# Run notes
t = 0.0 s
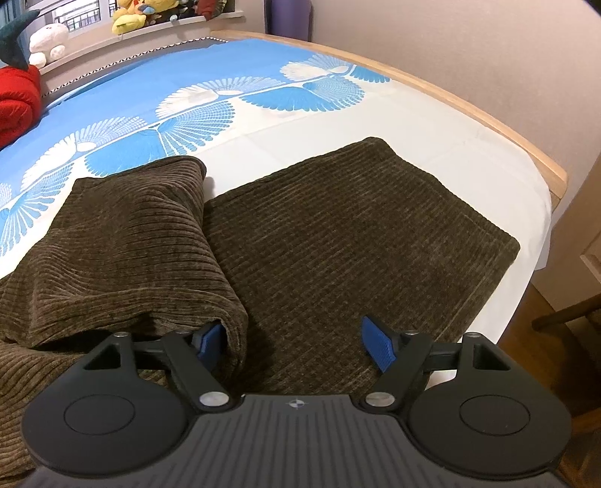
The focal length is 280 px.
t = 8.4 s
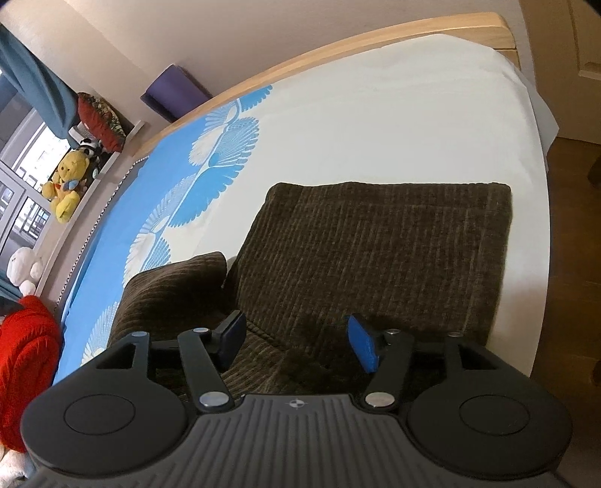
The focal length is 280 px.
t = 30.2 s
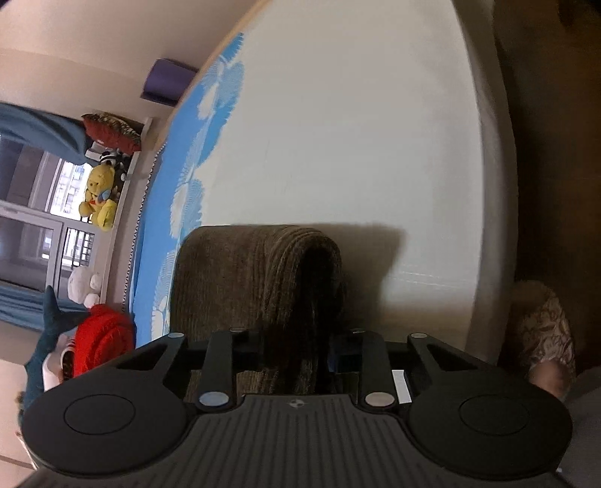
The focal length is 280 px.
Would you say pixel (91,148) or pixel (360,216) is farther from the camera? Pixel (91,148).
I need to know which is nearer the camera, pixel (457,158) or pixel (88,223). Pixel (457,158).
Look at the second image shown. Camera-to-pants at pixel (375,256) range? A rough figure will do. 20 centimeters.
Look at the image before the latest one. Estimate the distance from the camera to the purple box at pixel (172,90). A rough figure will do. 102 centimeters.
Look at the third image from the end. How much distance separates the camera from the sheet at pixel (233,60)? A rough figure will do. 68 centimeters.
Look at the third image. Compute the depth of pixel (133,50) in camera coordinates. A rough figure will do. 96 centimeters.
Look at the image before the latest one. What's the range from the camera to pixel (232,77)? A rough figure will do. 102 centimeters.
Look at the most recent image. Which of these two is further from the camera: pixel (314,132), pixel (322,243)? Pixel (314,132).
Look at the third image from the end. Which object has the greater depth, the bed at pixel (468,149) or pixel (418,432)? The bed at pixel (468,149).
